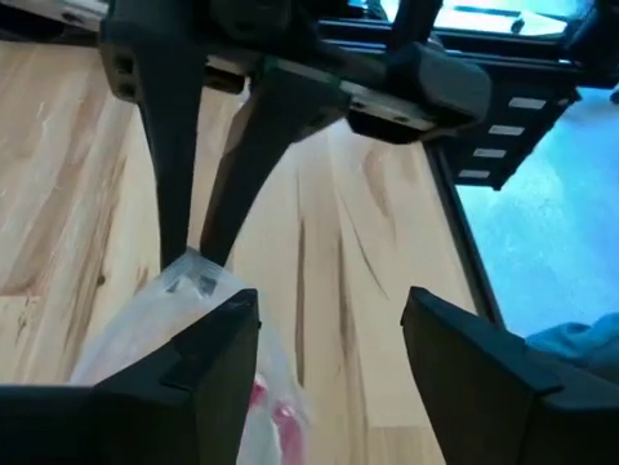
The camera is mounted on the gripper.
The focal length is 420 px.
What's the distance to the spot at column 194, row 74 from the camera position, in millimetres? 120 mm
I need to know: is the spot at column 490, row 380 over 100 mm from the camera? No
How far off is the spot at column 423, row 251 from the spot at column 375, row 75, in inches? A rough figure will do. 9 in
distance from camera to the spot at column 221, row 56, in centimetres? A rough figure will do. 14 cm
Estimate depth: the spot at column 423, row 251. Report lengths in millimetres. 355 mm
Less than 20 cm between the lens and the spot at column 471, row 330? Yes
